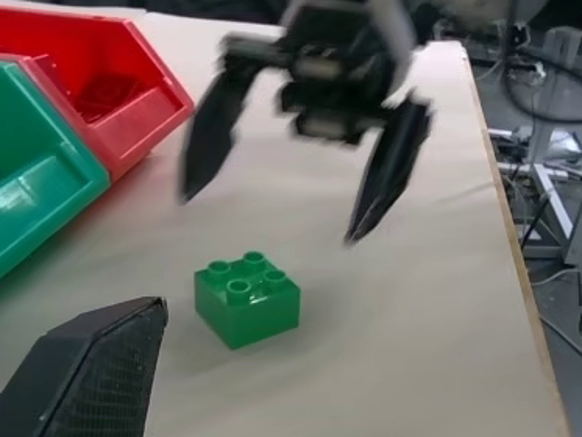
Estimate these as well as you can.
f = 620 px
[request] If the photo is flipped horizontally, on which side of the green brick at (x=245, y=297) would the red block at (x=92, y=63) appear: left or right? Return JSON.
[reply] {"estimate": "right"}
[request] If a function returns true when its first argument is farther from the camera, does `check(the green brick at (x=245, y=297), the red block at (x=92, y=63))` return true? Return JSON.
[reply] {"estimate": "no"}
[request] Is it correct to say that the red block at (x=92, y=63) sits farther from the camera than the green brick at (x=245, y=297)? Return JSON.
[reply] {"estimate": "yes"}
[request] After turning the printed photo 360 degrees, which side of the red block at (x=92, y=63) is the green brick at (x=245, y=297) on, right or left? Return JSON.
[reply] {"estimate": "right"}
